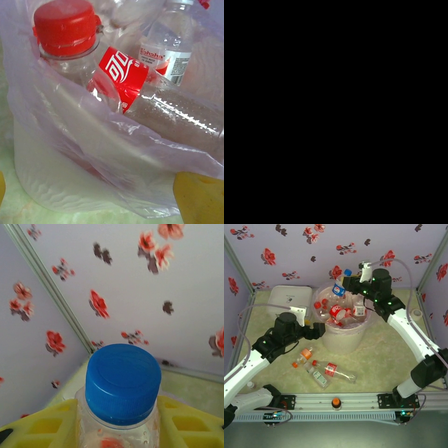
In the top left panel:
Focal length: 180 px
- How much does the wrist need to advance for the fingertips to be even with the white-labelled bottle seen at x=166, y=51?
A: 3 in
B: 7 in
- B: 7 in
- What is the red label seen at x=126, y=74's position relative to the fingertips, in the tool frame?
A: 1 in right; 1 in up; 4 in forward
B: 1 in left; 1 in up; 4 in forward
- A: 1 in right; 1 in up; 4 in forward
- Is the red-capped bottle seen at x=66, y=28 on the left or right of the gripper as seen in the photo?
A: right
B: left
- B: left
